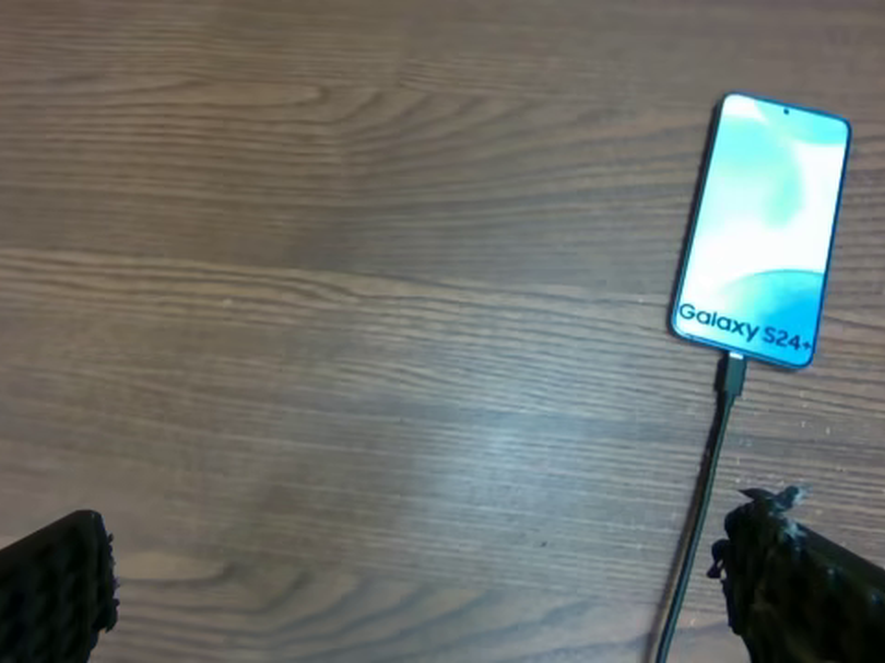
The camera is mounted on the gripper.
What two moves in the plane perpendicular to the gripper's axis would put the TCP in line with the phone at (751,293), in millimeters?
Right by 191 millimeters, down by 52 millimeters.
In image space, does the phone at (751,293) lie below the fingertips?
No.
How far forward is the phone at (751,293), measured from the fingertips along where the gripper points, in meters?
About 0.231 meters.
